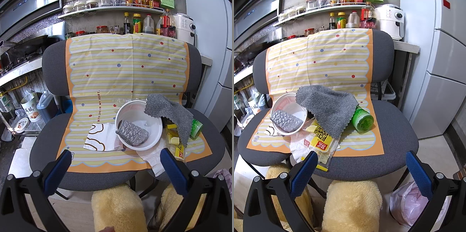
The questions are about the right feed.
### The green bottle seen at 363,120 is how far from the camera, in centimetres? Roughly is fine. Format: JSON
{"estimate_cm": 34}

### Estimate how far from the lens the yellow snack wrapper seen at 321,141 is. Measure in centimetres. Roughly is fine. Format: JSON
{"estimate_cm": 30}

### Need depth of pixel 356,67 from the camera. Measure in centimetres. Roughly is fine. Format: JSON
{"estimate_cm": 46}

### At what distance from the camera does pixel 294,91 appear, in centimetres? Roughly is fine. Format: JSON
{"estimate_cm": 52}

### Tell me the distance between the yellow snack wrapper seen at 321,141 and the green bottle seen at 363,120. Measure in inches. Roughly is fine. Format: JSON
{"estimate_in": 6}

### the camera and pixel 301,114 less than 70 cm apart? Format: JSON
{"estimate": true}

